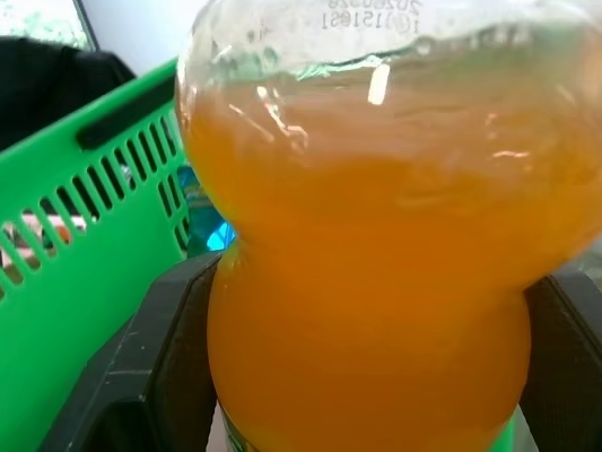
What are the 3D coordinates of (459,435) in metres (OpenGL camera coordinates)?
(0.025, -0.033, -0.068)

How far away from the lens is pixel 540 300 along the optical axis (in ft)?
0.235

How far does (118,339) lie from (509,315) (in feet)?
0.206

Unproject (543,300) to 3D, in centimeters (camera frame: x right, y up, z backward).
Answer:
(4.0, -1.2, -7.1)

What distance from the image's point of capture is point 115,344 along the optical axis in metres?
0.065

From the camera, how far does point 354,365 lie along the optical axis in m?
0.064

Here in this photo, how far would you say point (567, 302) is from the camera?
6.6 centimetres

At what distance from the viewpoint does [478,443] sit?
6.8 cm

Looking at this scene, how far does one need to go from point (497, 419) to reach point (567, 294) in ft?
0.076

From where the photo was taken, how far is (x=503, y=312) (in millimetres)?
71

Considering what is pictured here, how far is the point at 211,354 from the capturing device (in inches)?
2.99

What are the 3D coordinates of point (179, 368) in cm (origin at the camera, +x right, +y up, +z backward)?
(-1.8, -2.1, -6.5)

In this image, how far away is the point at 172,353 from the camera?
64 mm

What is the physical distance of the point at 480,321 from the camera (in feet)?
0.224

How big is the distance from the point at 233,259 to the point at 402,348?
31mm

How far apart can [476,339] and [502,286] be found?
0.038 ft

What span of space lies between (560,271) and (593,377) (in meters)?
0.017
